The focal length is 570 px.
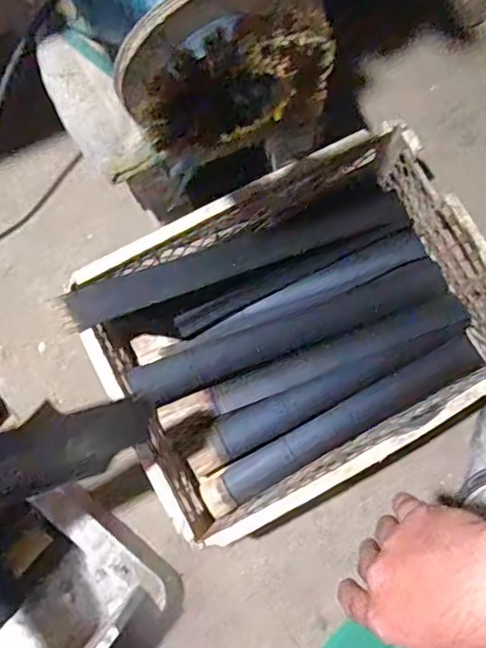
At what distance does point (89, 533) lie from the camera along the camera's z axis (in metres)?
0.628

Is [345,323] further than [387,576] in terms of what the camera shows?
Yes

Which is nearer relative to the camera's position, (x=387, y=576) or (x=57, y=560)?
(x=387, y=576)

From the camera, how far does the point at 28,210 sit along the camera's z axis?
0.775m

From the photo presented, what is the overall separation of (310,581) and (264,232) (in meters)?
0.427

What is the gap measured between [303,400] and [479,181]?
0.394 metres

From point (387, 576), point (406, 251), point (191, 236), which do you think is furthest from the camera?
point (406, 251)

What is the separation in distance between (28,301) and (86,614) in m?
0.385

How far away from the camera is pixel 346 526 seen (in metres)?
0.698

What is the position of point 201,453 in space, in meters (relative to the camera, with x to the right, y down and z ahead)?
(-0.045, 0.145, 0.648)

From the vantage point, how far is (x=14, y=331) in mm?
760

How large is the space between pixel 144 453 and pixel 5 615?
28.6 centimetres

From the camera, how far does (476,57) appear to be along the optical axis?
0.770m

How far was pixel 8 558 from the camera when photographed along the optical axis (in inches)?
26.62

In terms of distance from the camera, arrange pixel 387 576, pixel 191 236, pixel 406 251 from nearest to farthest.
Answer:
pixel 387 576 < pixel 191 236 < pixel 406 251

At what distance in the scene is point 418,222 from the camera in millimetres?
690

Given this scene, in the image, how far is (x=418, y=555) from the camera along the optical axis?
11.97 inches

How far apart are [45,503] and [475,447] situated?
0.491 metres

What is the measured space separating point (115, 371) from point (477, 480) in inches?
16.91

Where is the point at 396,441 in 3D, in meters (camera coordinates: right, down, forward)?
(0.154, 0.118, 0.561)

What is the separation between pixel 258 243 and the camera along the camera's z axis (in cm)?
69.4

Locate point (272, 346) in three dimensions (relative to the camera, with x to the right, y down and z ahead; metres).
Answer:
(0.039, 0.029, 0.723)
